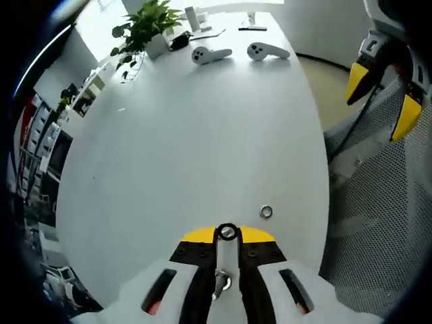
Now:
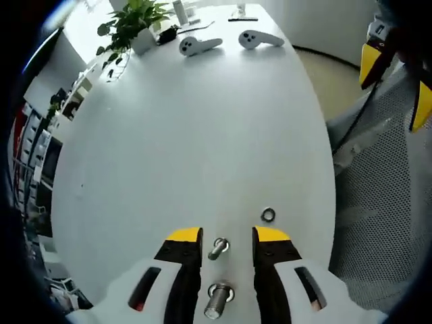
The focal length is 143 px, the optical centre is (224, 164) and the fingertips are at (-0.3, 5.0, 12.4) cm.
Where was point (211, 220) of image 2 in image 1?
[216, 217]
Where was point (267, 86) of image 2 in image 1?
[272, 97]
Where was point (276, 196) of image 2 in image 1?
[274, 196]
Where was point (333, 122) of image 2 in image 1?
[331, 133]
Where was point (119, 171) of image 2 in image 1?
[130, 169]
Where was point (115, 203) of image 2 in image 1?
[123, 200]
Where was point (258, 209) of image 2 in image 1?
[257, 206]
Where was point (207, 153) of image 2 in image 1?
[215, 156]
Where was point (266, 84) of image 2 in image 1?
[272, 94]
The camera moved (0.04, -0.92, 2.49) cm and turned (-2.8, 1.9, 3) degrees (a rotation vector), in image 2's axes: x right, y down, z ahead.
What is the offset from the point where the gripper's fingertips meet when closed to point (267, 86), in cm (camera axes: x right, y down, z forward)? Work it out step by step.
Match in image 1: (272, 97)
Lens distortion: too large to triangulate
Depth by eye ≈ 23.8 cm
Right of the camera ≈ 8.3 cm
Down from the camera ≈ -15.0 cm
From the fingertips = (right, down, depth) − fingertips = (8.3, -15.0, 23.8) − (-0.3, 5.0, 12.4) = (8.6, -20.0, 11.4) cm
If I closed now, would that point be between the fingertips? no
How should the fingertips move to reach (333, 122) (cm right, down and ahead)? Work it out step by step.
Match in image 1: (331, 133)
Lens distortion: too large to triangulate
Depth by eye ≈ 18.5 cm
Right of the camera ≈ 18.5 cm
Down from the camera ≈ -7.2 cm
From the fingertips = (right, down, depth) − fingertips = (18.5, -7.2, 18.5) − (-0.3, 5.0, 12.4) = (18.8, -12.2, 6.1) cm
If I closed now, would that point be between the fingertips? no
